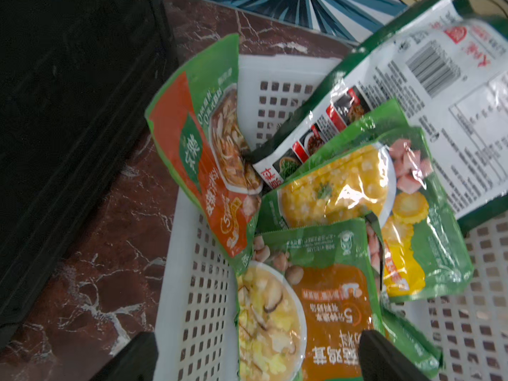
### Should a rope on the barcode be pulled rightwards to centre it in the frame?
no

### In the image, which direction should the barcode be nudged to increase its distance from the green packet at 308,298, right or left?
right

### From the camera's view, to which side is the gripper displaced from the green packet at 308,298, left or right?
left

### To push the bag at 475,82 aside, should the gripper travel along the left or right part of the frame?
right

